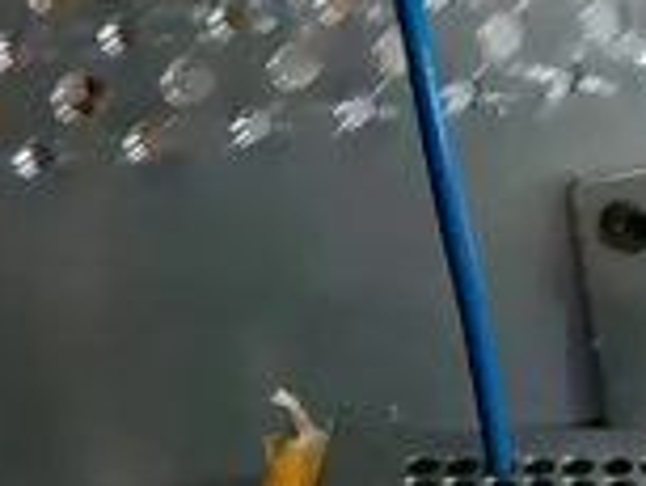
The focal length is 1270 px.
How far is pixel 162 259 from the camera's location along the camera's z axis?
249 millimetres

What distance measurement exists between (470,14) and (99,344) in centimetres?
9.4

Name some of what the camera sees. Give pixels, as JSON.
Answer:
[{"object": "blue cable", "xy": [437, 120]}]

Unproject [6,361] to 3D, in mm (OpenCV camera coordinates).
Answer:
(-59, 23, 252)

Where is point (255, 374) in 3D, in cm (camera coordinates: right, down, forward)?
(-1.3, 2.5, 25.0)

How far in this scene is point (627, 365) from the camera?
24.3 cm

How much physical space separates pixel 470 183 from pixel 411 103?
0.062 ft

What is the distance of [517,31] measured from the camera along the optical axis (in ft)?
0.79

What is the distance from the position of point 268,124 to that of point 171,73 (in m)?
0.02

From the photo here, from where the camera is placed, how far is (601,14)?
24.1 cm

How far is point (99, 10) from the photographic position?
24.6cm

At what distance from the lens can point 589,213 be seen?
241 mm

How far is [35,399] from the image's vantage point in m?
0.25

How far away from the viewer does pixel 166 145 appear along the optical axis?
0.811 feet

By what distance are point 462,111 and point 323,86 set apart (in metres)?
0.03
